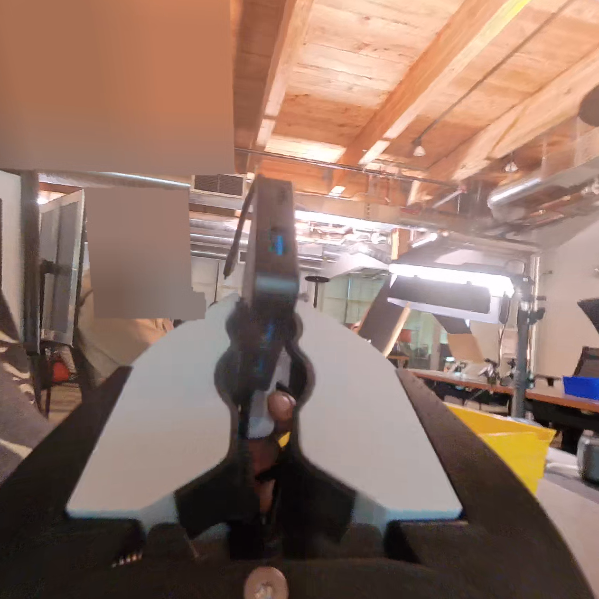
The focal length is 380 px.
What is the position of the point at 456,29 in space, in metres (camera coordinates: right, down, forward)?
(1.134, -1.984, 3.145)

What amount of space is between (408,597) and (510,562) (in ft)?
0.064

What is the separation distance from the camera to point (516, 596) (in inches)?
2.09

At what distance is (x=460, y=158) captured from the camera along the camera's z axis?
16.460 feet

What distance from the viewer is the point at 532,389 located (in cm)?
233.6

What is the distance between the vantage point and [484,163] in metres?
4.680

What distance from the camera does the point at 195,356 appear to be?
0.312 feet

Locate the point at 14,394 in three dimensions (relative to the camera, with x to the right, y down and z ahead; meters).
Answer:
(-0.180, 0.060, 0.220)

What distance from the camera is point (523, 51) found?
139.46 inches

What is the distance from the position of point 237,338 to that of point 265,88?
4.540m

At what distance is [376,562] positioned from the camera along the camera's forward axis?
52mm

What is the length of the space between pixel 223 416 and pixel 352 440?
27 millimetres

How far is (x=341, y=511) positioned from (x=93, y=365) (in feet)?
3.509

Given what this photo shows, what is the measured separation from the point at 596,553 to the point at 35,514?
498mm

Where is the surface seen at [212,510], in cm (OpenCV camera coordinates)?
(-1.7, 4.0, 6.8)

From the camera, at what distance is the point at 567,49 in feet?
11.553

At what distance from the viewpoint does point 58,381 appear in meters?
3.319
